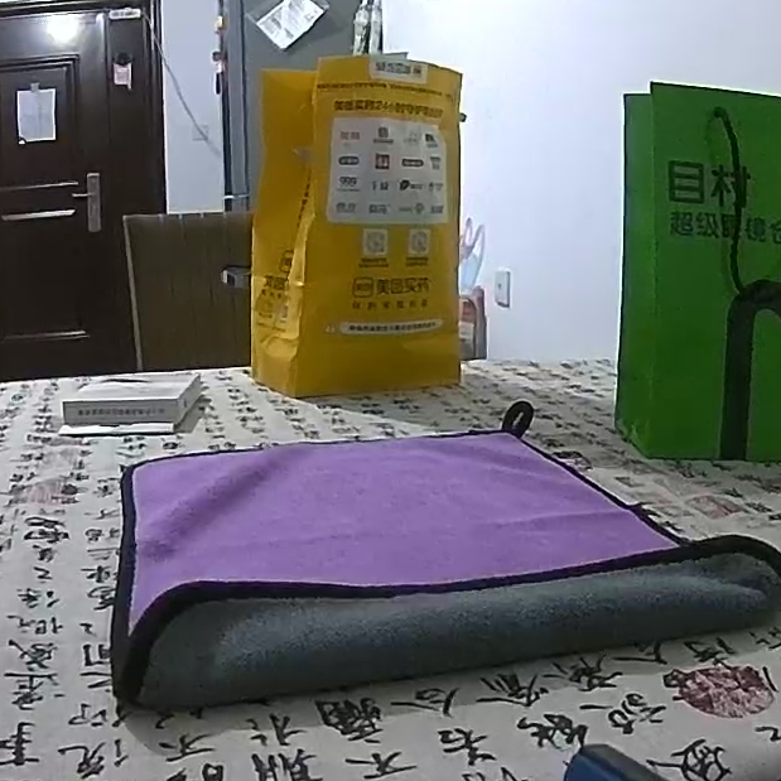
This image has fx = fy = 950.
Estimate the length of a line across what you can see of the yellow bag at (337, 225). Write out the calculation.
Physical size ≈ 19.0 cm
Edge pixels: (254, 225), (457, 225)
Size in the image = 457 - 254 = 203 px
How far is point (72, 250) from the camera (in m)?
4.768
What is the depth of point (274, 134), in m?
0.812
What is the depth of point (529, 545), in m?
0.463
